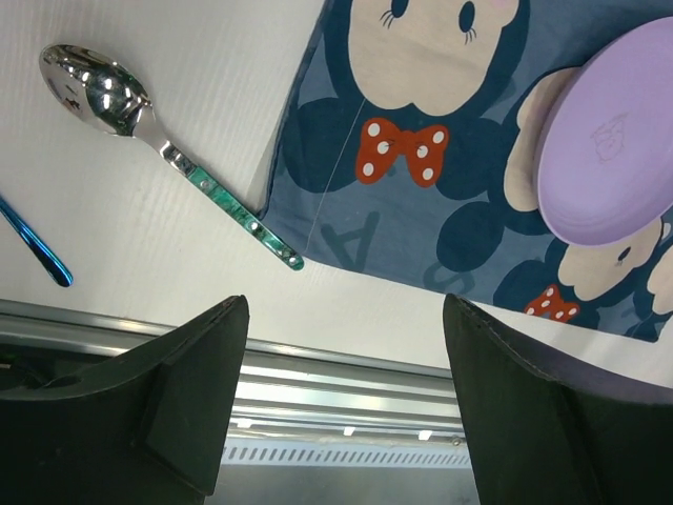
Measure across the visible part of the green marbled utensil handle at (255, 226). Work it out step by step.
Real span ≈ 11.5 cm
Opposite edges: (191, 170), (302, 267)
Span in the image = √((302 − 191)² + (267 − 170)²) = 147 px
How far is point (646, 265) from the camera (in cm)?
48.4
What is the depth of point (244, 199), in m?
0.305
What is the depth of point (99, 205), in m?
0.277
